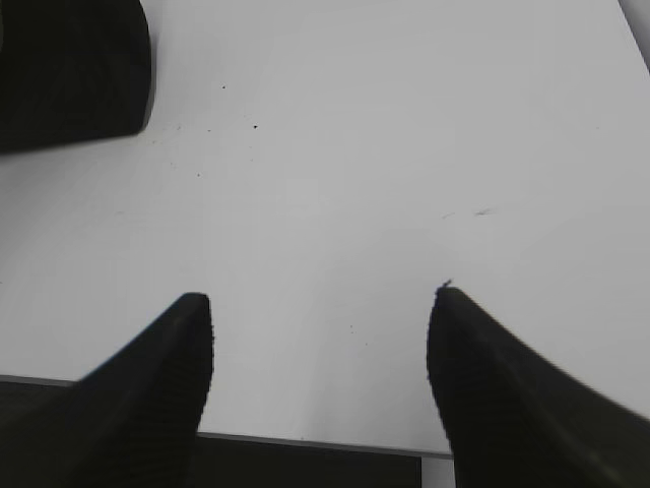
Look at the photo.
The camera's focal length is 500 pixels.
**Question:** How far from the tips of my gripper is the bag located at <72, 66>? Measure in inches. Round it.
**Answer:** 15 in

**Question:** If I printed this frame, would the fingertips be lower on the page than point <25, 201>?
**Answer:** yes

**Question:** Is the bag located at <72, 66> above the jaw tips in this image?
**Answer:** yes

